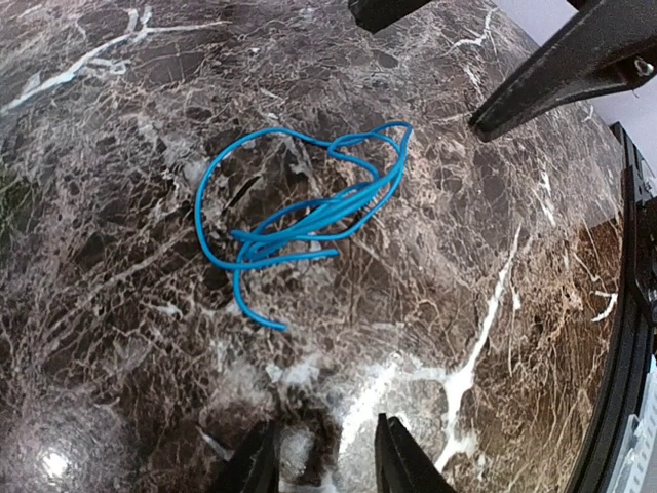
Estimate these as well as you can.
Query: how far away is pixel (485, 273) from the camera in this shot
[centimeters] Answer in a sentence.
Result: It's about 15.5 centimeters away.
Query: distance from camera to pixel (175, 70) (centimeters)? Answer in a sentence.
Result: It's 13.5 centimeters away.
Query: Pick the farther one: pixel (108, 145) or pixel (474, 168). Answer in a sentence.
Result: Pixel (474, 168) is further away.
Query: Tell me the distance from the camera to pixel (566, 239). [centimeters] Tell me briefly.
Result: Close to 19.2 centimeters.
